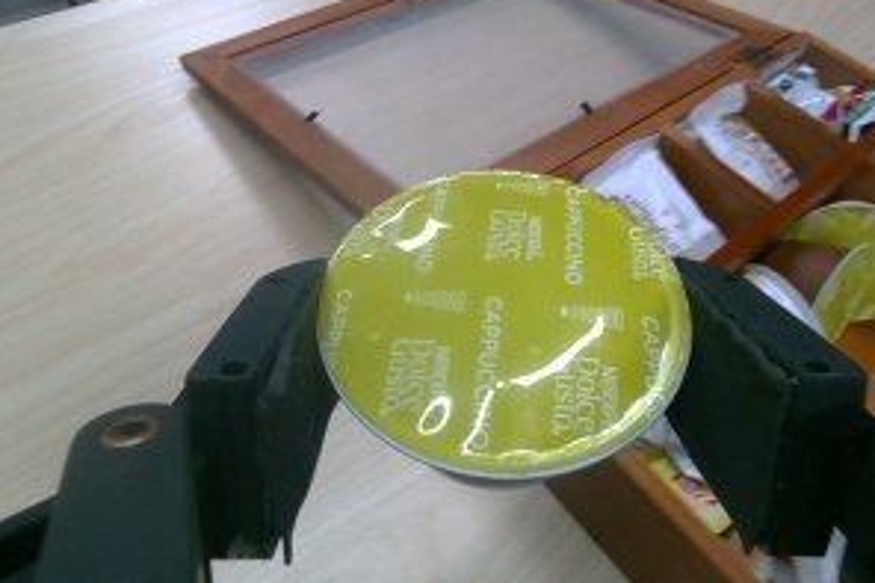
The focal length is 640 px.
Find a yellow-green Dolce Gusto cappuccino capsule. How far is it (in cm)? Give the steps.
Position in the image: (506, 318)
Edges: (320, 325), (690, 325)
Span in pixels = 690 - 320 = 370 px
Physical span ≈ 5.1 cm
Distance = focal length · physical span / span in pixels = 640 · 5.1 / 370 = 8.8 cm
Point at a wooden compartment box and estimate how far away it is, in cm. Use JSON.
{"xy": [415, 84], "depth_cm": 34.4}
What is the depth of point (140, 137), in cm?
30.8
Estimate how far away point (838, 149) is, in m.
0.28
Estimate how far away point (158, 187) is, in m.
0.29
